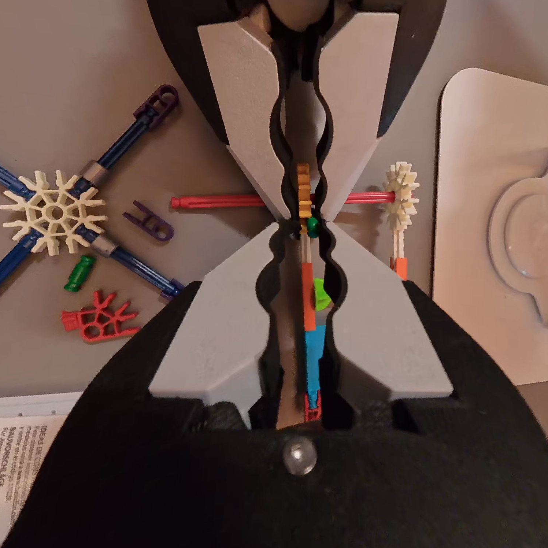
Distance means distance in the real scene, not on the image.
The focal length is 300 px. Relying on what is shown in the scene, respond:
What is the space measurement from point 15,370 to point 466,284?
10.30 inches

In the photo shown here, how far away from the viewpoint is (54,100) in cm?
14.4

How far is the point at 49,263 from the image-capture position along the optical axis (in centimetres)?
15.2

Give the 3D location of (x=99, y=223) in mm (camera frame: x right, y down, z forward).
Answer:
(-84, -26, 154)

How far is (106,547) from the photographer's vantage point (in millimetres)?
46

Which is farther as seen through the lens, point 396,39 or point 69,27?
point 69,27

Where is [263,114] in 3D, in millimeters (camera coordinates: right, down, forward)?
(-3, -62, 110)

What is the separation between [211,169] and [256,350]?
0.118 m

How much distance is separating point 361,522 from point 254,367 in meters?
0.035

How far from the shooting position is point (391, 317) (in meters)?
0.079

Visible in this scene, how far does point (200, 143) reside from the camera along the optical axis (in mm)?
158

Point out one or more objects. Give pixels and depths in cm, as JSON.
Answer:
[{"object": "orange sleeve", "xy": [307, 291], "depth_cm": 16.1}, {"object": "blue panel", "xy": [313, 360], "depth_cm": 17.1}, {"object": "yellow connector", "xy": [304, 189], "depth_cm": 14.4}, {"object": "red connector", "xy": [310, 412], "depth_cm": 18.1}]

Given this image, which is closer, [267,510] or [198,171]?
[267,510]

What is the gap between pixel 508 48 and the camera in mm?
185

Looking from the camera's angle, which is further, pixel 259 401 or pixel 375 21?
pixel 259 401

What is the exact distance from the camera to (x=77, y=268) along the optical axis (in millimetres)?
150

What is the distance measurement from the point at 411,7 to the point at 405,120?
0.355 ft

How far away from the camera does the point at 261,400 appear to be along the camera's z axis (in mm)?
177
